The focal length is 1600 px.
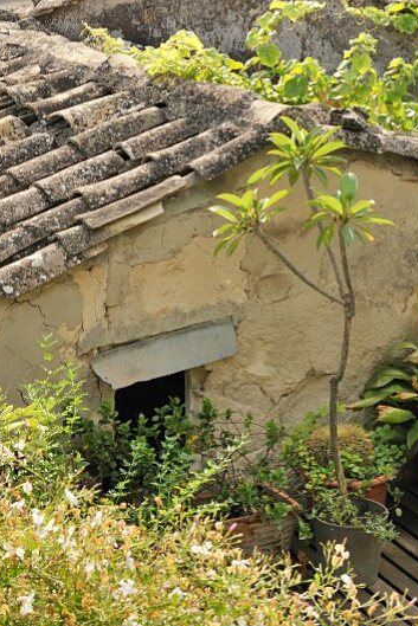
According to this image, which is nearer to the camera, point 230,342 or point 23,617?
point 23,617

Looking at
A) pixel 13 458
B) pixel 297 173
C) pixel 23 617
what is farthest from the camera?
pixel 297 173

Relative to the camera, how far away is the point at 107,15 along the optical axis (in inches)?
344

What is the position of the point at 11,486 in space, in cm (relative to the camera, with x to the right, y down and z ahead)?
(-47, 41, 386)

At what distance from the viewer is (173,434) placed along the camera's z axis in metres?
6.00

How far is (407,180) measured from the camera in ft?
20.9

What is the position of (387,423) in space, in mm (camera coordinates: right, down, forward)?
(729, 449, 6541)

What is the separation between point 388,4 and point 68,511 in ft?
16.3

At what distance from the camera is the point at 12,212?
596 cm

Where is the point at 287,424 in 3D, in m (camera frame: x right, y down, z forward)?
(0.32, 0.45, 6.52)

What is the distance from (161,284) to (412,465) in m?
1.48

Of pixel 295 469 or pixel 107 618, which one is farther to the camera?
pixel 295 469

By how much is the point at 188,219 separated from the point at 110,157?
40cm

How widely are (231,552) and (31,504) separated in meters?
0.46

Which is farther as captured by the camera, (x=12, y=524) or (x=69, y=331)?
(x=69, y=331)

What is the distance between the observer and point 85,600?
313cm

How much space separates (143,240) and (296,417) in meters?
1.07

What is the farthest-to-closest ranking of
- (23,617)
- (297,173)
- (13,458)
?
1. (297,173)
2. (13,458)
3. (23,617)

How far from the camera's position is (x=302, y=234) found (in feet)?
20.6

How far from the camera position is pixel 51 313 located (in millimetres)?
5863

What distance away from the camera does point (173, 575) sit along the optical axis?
3.34 meters

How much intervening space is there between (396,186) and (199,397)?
3.76 ft

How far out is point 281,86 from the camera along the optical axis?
6.35m
